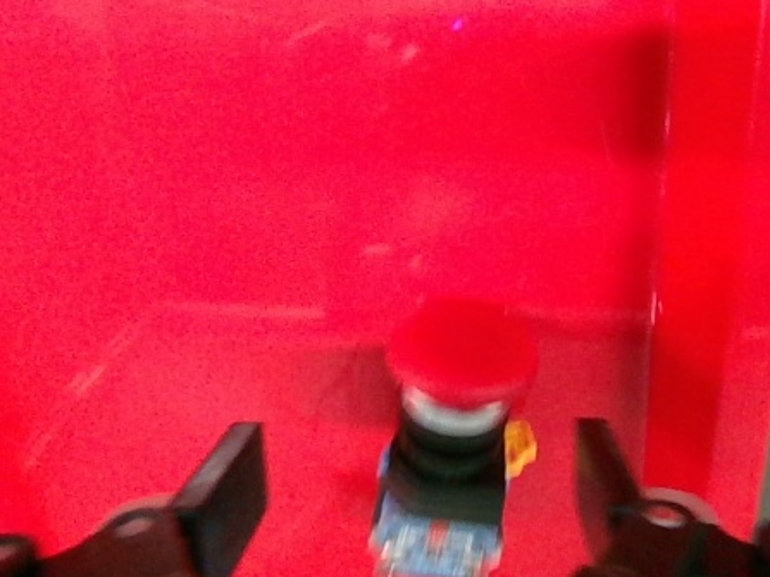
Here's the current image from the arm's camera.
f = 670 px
Moving straight along its axis, the tool tip reaches the level of the red tray located at column 273, row 76 after 0.9cm.
The arm's lateral step to align the jaws with the red tray located at column 273, row 76 is 3.7cm to the left.
In the camera picture, the vertical way to aim at the red tray located at column 273, row 76 is up.
